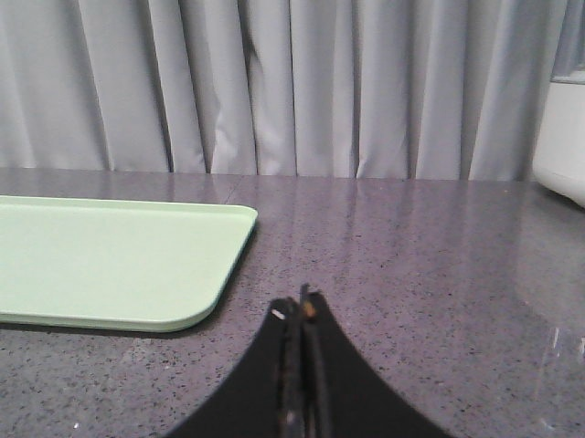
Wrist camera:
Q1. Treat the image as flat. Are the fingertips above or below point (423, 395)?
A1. above

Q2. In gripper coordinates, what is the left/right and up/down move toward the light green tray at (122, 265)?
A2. left 15.7 cm, then down 12.2 cm

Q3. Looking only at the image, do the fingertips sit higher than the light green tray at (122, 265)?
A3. no

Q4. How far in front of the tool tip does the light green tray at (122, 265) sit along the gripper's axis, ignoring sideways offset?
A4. 26.8 cm

